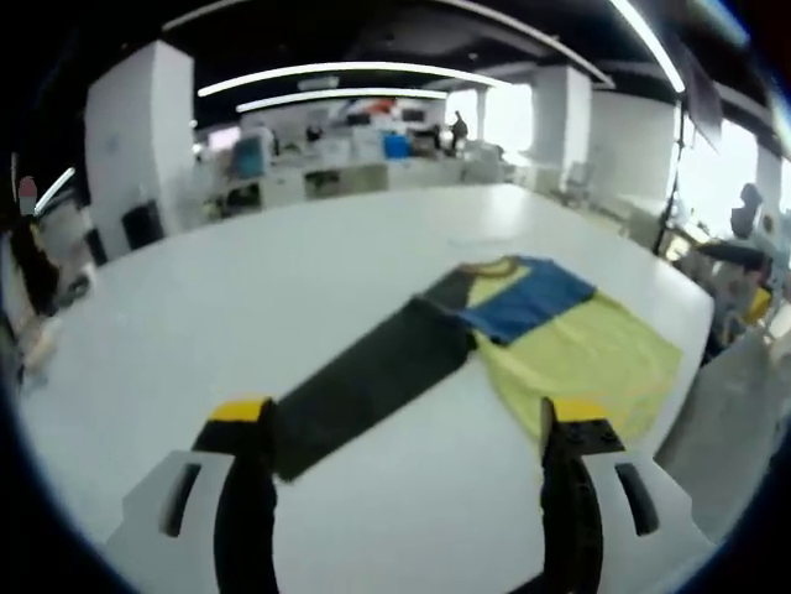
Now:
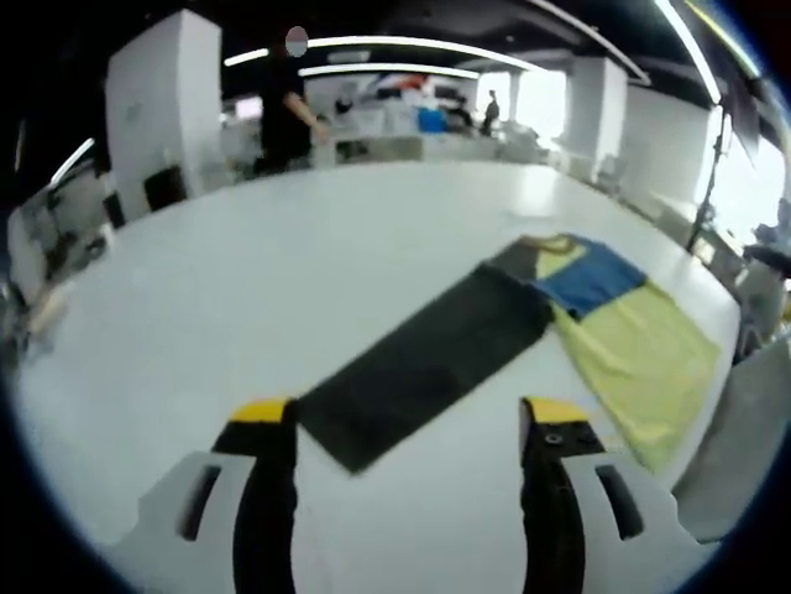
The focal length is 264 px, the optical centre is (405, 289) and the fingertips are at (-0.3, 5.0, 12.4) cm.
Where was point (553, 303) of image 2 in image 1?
[476, 332]
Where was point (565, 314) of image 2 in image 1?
[488, 342]
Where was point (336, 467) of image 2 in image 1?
[278, 481]
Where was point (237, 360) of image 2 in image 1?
[205, 391]
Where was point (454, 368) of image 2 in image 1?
[374, 398]
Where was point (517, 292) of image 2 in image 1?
[441, 324]
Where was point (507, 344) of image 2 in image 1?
[425, 374]
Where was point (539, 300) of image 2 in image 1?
[462, 330]
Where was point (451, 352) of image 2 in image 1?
[372, 383]
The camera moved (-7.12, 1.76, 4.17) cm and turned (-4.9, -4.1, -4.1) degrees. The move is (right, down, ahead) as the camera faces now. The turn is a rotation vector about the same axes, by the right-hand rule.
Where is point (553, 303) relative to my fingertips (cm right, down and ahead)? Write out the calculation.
Same point in image 1: (476, 332)
Lens distortion: too large to triangulate
Depth ≈ 30.0 cm
Right of the camera ≈ 19.0 cm
Down from the camera ≈ 1.8 cm
From the fingertips = (right, down, depth) − fingertips = (19.0, 1.8, 30.0) − (-0.3, 5.0, 12.4) = (19.3, -3.2, 17.6) cm
If I closed now, would that point be between the fingertips? no
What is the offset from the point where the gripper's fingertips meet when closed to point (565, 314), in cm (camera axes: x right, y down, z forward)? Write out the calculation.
Same point in image 1: (488, 342)
Lens distortion: too large to triangulate
Depth ≈ 28.5 cm
Right of the camera ≈ 20.1 cm
Down from the camera ≈ 3.2 cm
From the fingertips = (right, down, depth) − fingertips = (20.1, 3.2, 28.5) − (-0.3, 5.0, 12.4) = (20.4, -1.8, 16.1) cm
If I closed now, would that point be between the fingertips? no
